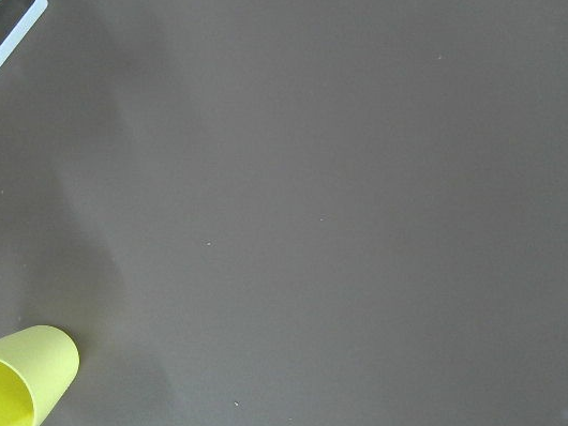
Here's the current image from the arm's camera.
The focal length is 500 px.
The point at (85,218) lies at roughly 39.4 cm from the camera.
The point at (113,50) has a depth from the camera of 37.5 cm.
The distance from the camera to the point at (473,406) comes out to 39.4 cm.
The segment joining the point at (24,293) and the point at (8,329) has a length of 3.3 cm.
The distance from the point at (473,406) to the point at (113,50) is 39.2 cm.
